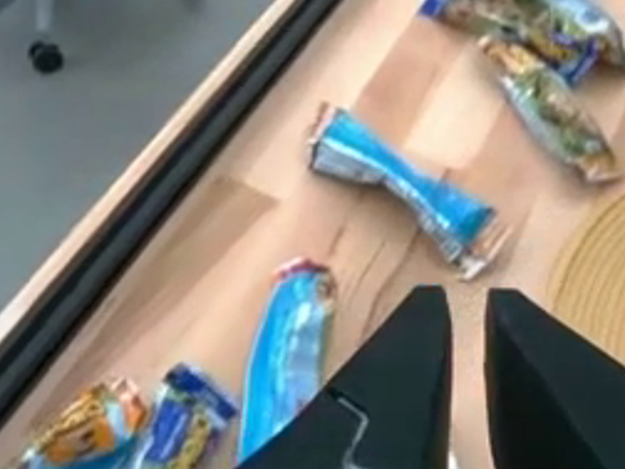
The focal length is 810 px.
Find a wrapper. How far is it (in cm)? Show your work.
Pixel: (350, 157)
Edge pixels: (315, 125), (494, 255)
Span in pixels = √((494 - 315)² + (255 - 125)²) = 221 px
Physical span ≈ 13.1 cm
Distance = focal length × physical span / span in pixels = 810 × 13.1 / 221 = 48.0 cm
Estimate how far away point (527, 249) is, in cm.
45.9
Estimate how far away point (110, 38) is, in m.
1.746
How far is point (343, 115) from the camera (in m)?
0.480
